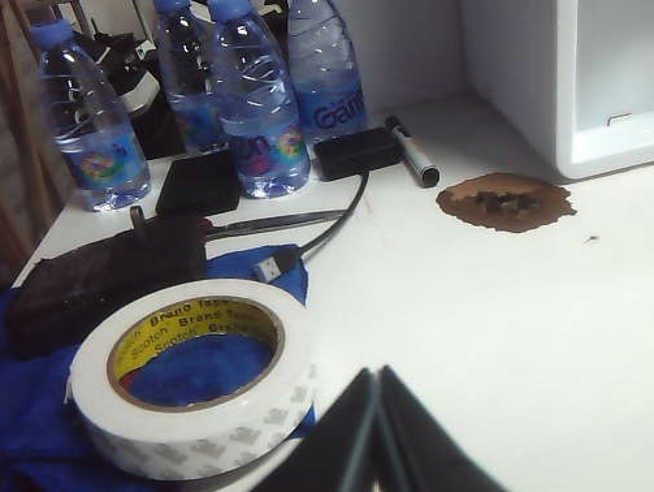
Operator: What is the depth value of pixel (138, 82)? Round it.
Robot: Approximately 290 centimetres.
Operator: What is the depth value of pixel (77, 89)? Round it.
Robot: Approximately 54 centimetres.
Operator: What is the depth value of pixel (341, 413)? Round it.
Robot: Approximately 11 centimetres.
Operator: What is the depth value of pixel (471, 454)? Round it.
Robot: Approximately 27 centimetres.
Operator: What is the depth value of pixel (56, 104)? Round it.
Robot: Approximately 54 centimetres.
